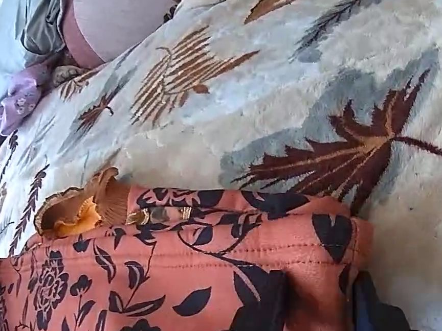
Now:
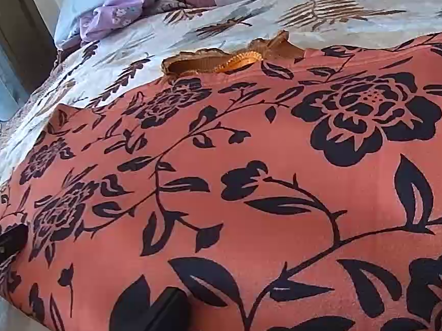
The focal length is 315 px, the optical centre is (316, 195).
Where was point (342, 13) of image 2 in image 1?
[191, 75]
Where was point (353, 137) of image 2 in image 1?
out of view
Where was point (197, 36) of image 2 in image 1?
[78, 129]
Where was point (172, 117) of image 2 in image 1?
[50, 320]
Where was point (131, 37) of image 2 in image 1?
[39, 123]
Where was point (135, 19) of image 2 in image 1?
[38, 101]
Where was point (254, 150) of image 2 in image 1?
out of view
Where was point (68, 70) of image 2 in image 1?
[3, 165]
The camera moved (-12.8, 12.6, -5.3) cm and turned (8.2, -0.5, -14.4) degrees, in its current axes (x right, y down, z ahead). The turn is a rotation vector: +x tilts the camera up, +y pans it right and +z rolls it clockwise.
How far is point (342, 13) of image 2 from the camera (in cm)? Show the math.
Same point in image 1: (191, 75)
Lens distortion: too large to triangulate
Estimated depth ≈ 34.9 cm
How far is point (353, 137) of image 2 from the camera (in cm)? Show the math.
Same point in image 1: out of view, so can't triangulate
Estimated depth ≈ 14.9 cm
